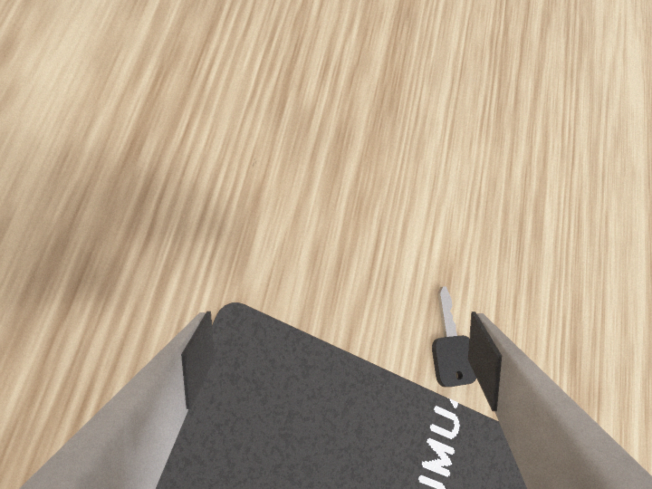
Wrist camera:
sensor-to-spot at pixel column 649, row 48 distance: 40.4 cm
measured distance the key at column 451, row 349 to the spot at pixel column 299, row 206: 9.5 cm
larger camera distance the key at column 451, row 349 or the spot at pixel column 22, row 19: The key at column 451, row 349
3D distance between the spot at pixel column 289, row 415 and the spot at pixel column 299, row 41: 16.5 cm
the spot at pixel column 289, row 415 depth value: 20.5 cm
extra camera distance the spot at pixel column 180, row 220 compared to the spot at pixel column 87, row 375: 2.7 cm
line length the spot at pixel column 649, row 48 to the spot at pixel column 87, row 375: 43.5 cm
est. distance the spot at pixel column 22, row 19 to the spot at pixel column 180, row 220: 9.0 cm
